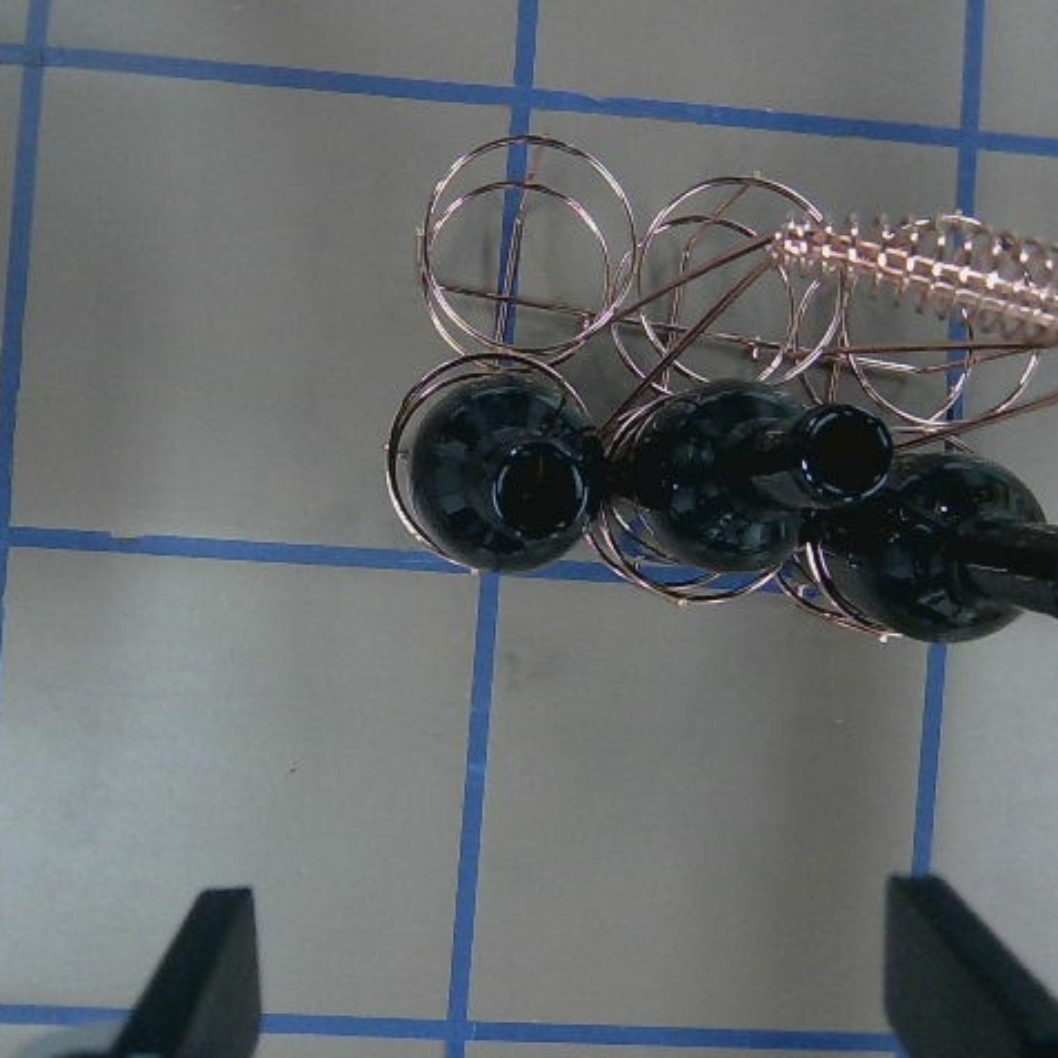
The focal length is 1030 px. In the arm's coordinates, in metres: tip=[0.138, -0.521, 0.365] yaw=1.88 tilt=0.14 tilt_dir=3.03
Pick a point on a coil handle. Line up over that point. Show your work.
Coil handle: pixel (981, 283)
Going straight down, the gripper lands at: (472, 667)
Error right in the image ≈ 0.092 m
Error up in the image ≈ 0.108 m
Image right, in the arm's axes = (cos(yaw), sin(yaw)) = (cos(1.88), sin(1.88)) = (-0.304, 0.953)
Image up, in the arm's axes = (-sin(yaw), cos(yaw)) = (-0.953, -0.304)
Move = error right * image right + error up * image up = 0.092 * (-0.304, 0.953) + 0.108 * (-0.953, -0.304) = (-0.131, 0.055) m
New position = tip + move = (0.138, -0.521) + (-0.131, 0.055) = (0.007, -0.466) m
Distance to move = sqrt((-0.131)^2 + 0.055^2) = 0.142 m
Lined up before moving (within 0.02 m)? 0.142 >= 0.02, so no
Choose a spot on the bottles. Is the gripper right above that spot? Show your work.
Bottles: pixel (747, 467)
Going straight down, the gripper lands at: (472, 667)
Error right in the image ≈ 0.081 m
Error up in the image ≈ 0.082 m
Image right, in the arm's axes = (cos(yaw), sin(yaw)) = (cos(1.88), sin(1.88)) = (-0.304, 0.953)
Image up, in the arm's axes = (-sin(yaw), cos(yaw)) = (-0.953, -0.304)
Move = error right * image right + error up * image up = 0.081 * (-0.304, 0.953) + 0.082 * (-0.953, -0.304) = (-0.103, 0.052) m
New position = tip + move = (0.138, -0.521) + (-0.103, 0.052) = (0.035, -0.469) m
Distance to move = sqrt((-0.103)^2 + 0.052^2) = 0.115 m
Lined up (within 0.02 m)? 0.115 >= 0.02, so no
